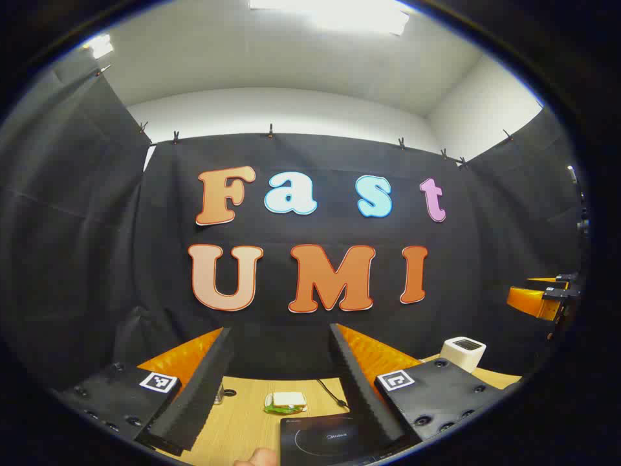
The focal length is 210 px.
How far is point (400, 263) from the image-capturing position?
882mm

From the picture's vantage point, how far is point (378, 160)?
1.076 metres

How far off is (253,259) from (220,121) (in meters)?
1.983

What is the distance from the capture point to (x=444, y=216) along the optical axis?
101.0 cm

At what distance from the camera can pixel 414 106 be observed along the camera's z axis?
7.146 feet

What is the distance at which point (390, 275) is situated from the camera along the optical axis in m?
0.859

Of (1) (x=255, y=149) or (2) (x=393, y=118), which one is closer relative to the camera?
(1) (x=255, y=149)

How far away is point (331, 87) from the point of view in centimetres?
211.7

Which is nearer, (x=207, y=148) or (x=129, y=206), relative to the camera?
(x=129, y=206)

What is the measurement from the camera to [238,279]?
2.471 feet

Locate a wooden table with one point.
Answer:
(243, 420)

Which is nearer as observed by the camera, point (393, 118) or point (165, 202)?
point (165, 202)

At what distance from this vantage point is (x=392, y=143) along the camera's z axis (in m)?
1.214

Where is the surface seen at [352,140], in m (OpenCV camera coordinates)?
(0.279, -0.632, 1.126)

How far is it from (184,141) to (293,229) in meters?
0.914

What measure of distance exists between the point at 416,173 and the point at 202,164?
121.4 centimetres

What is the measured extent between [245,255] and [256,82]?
275.8cm

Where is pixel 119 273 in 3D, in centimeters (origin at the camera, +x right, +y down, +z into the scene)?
(-75.6, 19.0, 55.0)
